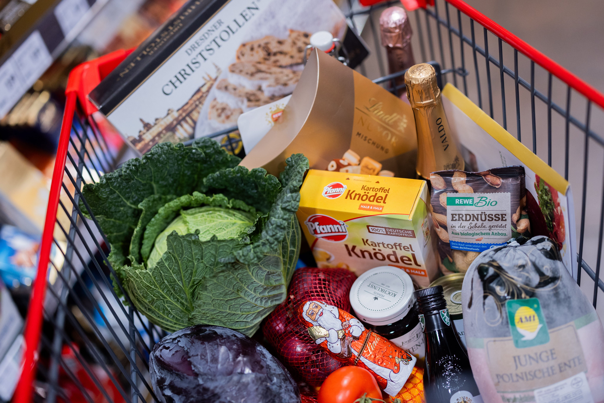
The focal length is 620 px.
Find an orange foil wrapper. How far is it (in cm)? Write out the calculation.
Position in the image: (357, 344)
Opposite edges: (300, 306), (406, 378)
Apparent size = sqrt((406 - 300)**2 + (378 - 306)**2) = 128 px
Actual size ~ 14.2 cm
Depth = focal length * actual size / apparent size = 620 * 14.2 / 128 = 68.8 cm
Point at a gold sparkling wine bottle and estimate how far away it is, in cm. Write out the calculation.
Position in the image: (431, 123)
Opposite edges: (417, 65), (441, 169)
Apparent size = sqrt((441 - 417)**2 + (169 - 65)**2) = 107 px
Actual size ~ 12.5 cm
Depth = focal length * actual size / apparent size = 620 * 12.5 / 107 = 72.4 cm
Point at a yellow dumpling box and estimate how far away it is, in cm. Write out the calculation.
Position in the image: (368, 223)
Opposite edges: (301, 199), (434, 246)
Apparent size = sqrt((434 - 301)**2 + (246 - 199)**2) = 141 px
Actual size ~ 16.1 cm
Depth = focal length * actual size / apparent size = 620 * 16.1 / 141 = 70.8 cm
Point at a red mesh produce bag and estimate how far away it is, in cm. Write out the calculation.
Position in the image: (297, 332)
Opposite edges: (295, 371), (321, 269)
Apparent size = sqrt((321 - 295)**2 + (371 - 269)**2) = 105 px
Actual size ~ 12.1 cm
Depth = focal length * actual size / apparent size = 620 * 12.1 / 105 = 71.4 cm
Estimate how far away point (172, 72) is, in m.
0.82
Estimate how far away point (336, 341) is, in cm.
67.7
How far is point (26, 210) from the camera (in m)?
1.02
